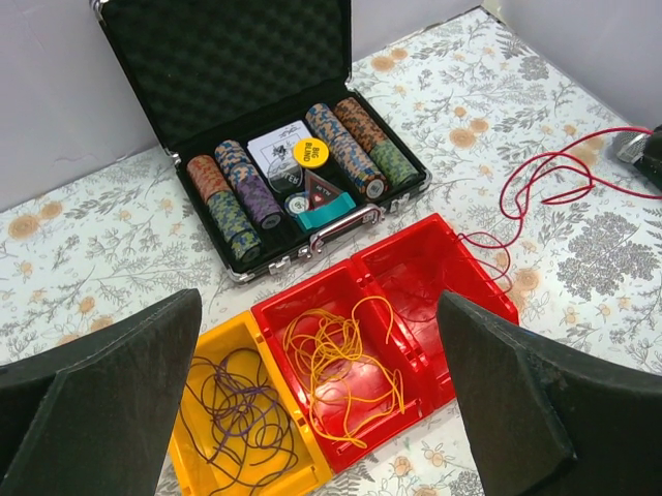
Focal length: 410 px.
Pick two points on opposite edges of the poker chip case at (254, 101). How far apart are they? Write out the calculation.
Real span ≈ 30.3 cm
Opposite edges: (163, 148), (351, 52)
Apparent span = √((351 − 163)² + (148 − 52)²) = 211 px
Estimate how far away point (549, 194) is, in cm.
57.8
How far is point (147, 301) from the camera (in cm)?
50.5
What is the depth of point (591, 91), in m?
0.70
